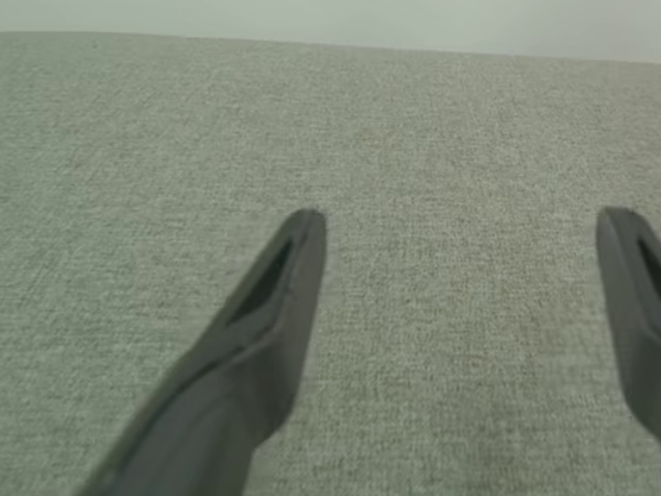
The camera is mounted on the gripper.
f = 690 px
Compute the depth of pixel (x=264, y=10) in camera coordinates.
about 49.8 cm
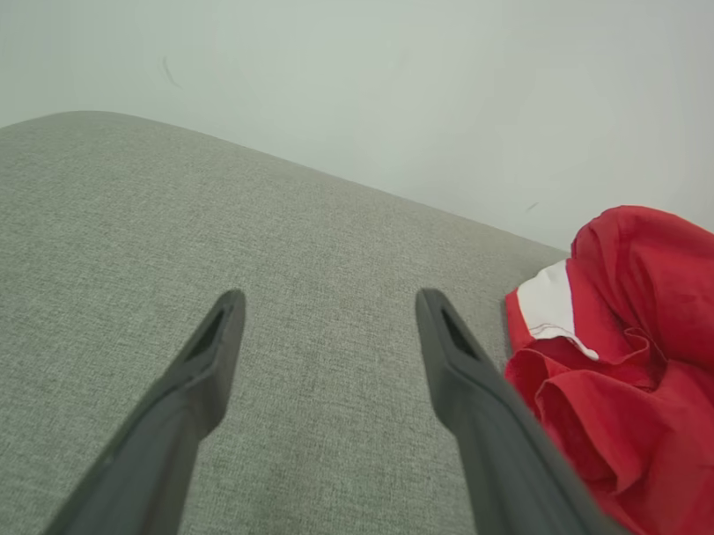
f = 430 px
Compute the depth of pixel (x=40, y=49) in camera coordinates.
about 53.6 cm
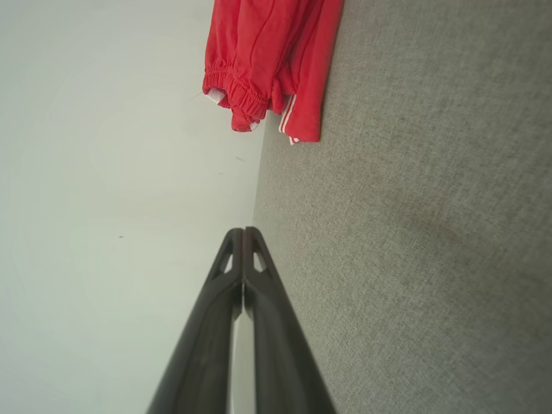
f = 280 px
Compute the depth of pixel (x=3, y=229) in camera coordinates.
about 48.5 cm
